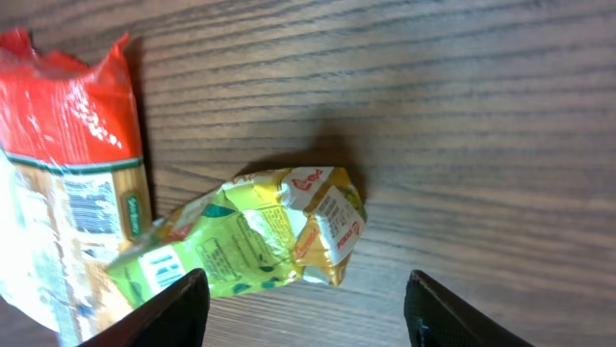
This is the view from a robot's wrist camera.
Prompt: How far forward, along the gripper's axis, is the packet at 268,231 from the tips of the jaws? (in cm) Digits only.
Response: 3.5

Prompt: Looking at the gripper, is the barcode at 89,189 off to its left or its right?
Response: left

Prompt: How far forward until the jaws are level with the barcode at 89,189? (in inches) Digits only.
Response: 3.2

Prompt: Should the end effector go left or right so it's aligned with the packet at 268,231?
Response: left

